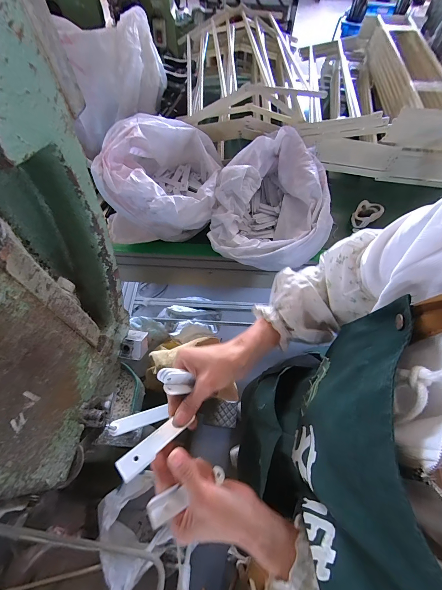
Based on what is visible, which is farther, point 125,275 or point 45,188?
point 125,275

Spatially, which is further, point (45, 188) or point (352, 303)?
point (352, 303)

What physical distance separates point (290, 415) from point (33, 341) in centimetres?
40.6

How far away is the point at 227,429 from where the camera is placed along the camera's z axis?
47.69 inches

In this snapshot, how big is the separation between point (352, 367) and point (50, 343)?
23.3cm

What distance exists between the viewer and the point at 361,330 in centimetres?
25.4

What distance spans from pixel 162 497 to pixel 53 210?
0.965 feet

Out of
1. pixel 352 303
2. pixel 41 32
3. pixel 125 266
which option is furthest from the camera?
pixel 125 266

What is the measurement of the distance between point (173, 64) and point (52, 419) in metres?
1.379

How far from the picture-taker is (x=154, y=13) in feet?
4.643

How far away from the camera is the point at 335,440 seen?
0.727 ft

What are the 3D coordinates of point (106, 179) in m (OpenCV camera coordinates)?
(-0.272, -0.273, 0.630)

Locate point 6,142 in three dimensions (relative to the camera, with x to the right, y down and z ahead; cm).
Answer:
(-8.6, -6.1, 10.6)

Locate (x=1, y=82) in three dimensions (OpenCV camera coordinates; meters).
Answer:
(-0.084, -0.081, 0.101)

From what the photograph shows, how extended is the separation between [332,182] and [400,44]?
691 mm

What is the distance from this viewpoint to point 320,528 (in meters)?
0.250

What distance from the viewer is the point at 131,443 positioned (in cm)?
39.6

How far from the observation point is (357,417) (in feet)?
0.638

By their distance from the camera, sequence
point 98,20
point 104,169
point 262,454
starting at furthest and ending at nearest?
point 98,20 > point 104,169 > point 262,454

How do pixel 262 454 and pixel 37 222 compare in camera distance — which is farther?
pixel 262 454

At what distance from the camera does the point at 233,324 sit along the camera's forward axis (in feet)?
4.511

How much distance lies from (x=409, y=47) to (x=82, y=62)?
4.169 feet

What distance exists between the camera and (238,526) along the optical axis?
26.7 centimetres
